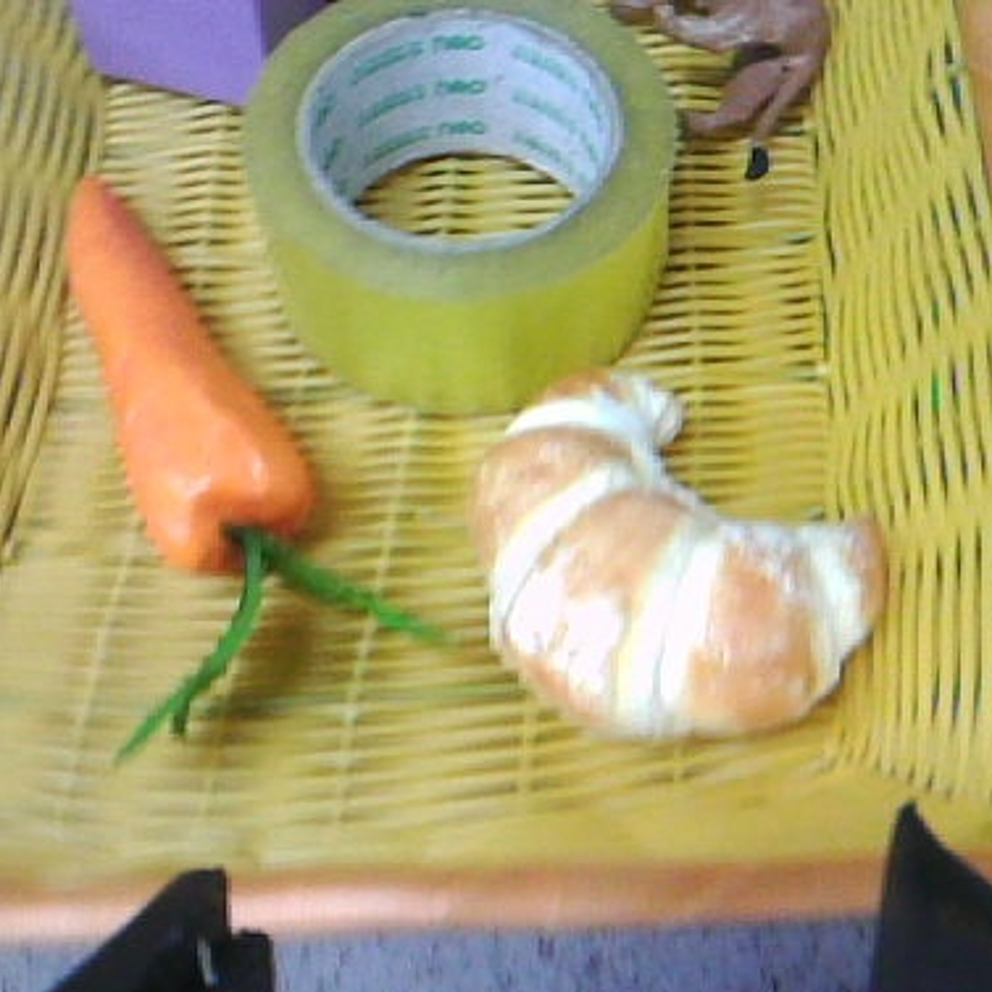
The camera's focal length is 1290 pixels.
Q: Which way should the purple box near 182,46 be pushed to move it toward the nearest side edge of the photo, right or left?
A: Left.
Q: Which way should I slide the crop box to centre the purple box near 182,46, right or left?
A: Left.
